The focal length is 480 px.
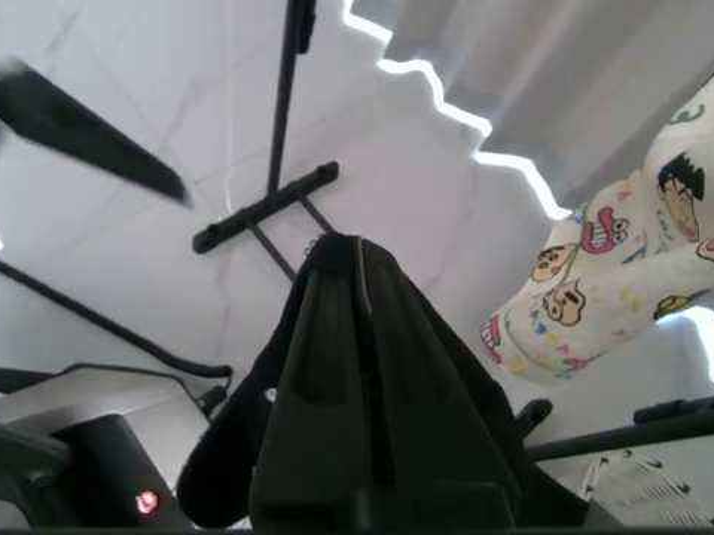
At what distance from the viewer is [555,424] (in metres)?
1.07

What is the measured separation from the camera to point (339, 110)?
130.6cm

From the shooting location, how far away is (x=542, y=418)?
1030 millimetres

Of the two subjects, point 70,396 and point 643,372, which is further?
point 643,372

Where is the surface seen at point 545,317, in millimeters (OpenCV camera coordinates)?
(140, 37, 377)

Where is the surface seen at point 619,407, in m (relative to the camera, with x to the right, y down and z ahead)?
(0.577, 0.311, 1.120)

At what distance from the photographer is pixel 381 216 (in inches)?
47.23

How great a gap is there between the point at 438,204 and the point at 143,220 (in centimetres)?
71.5

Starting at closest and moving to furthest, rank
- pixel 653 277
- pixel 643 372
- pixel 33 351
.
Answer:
1. pixel 653 277
2. pixel 33 351
3. pixel 643 372

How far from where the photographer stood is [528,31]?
1.16 m

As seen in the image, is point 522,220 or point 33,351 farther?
point 522,220

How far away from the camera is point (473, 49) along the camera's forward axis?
1.27 metres

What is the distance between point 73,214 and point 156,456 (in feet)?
2.12

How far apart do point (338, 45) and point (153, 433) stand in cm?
117.6

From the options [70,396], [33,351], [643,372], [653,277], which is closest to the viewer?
[653,277]

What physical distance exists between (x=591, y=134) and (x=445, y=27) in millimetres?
483

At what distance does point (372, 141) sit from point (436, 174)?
0.618 ft

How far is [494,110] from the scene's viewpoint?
1.32 meters

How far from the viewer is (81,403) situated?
2.138 ft

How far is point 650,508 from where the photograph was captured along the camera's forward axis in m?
0.65

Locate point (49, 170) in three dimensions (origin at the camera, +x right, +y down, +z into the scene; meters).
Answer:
(-0.713, -0.227, 1.055)

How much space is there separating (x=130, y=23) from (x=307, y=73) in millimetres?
517
